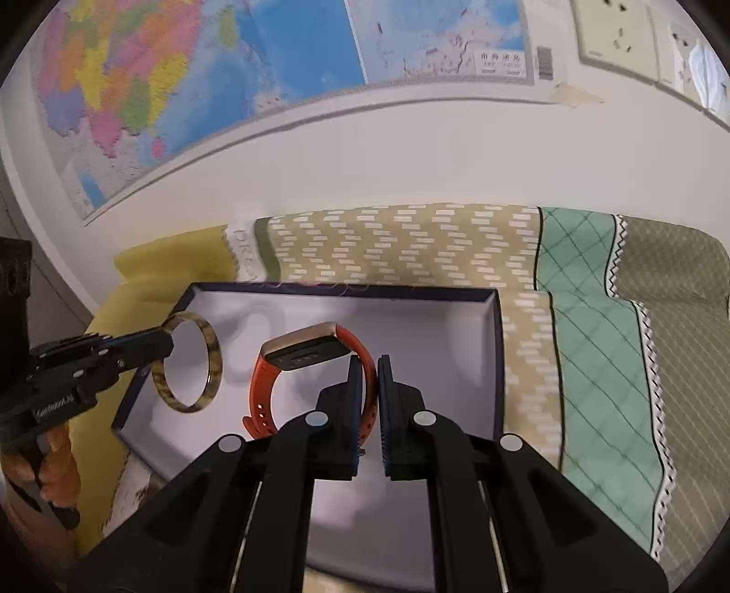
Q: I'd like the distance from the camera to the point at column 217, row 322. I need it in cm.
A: 25.4
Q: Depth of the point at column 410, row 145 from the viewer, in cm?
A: 21.2
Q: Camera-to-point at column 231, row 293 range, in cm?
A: 25.8
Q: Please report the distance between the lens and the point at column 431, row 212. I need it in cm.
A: 23.5
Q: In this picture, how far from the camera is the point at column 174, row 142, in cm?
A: 24.3
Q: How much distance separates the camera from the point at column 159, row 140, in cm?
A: 24.1
